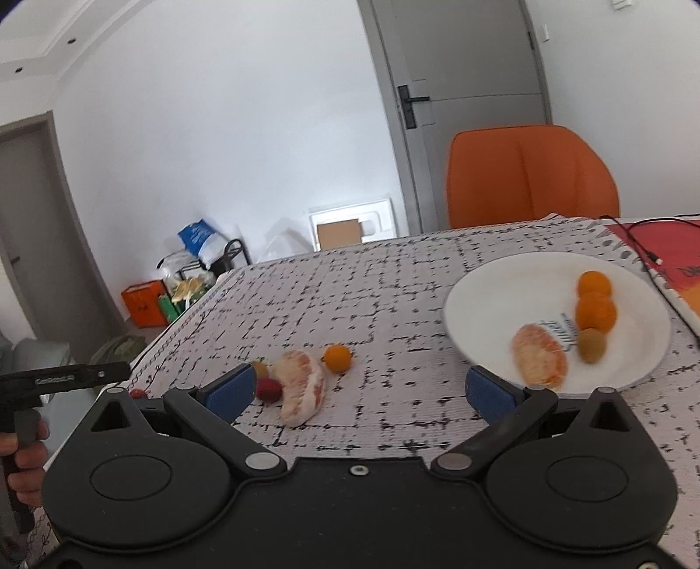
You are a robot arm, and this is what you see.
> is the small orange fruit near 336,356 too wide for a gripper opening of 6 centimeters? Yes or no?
No.
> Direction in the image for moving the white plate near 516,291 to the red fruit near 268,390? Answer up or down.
Down.
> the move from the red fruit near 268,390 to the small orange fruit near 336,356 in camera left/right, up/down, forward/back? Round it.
Right 6 centimeters, up 3 centimeters, forward 2 centimeters.
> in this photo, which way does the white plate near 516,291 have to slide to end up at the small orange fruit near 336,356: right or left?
Left.
